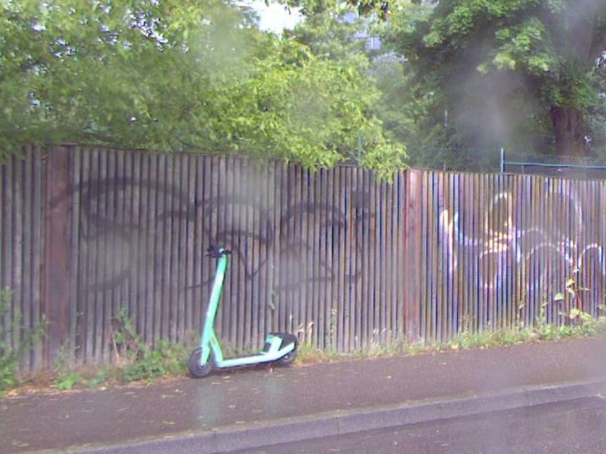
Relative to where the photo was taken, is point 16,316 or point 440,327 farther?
point 440,327

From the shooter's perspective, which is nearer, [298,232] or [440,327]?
[298,232]

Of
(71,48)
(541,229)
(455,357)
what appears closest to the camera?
(71,48)

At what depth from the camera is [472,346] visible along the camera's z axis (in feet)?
32.5

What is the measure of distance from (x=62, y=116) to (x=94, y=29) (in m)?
2.15

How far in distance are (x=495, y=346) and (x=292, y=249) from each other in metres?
2.62

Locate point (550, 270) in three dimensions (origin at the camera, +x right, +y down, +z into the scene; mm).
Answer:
(3326, 572, 11148)

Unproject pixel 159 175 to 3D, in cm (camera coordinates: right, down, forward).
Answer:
(-139, -49, 865)

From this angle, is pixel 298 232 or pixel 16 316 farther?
pixel 298 232

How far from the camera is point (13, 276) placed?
7.94m

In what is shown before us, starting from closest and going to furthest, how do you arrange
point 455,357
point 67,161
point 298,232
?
point 67,161 → point 298,232 → point 455,357

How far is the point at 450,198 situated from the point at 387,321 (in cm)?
167

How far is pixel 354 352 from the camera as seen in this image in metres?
9.29

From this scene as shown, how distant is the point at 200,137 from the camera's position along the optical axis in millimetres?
8592

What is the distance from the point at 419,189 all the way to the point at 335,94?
1.92m

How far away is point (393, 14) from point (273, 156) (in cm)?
316

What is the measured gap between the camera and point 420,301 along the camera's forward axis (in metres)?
10.1

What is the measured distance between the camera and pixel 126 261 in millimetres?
8475

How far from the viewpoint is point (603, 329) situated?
11.2 meters

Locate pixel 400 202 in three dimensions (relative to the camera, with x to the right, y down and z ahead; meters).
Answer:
(1.18, -0.28, 10.05)

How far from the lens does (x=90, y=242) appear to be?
8348mm

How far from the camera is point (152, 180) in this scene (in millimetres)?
8588

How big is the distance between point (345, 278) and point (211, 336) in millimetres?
2125
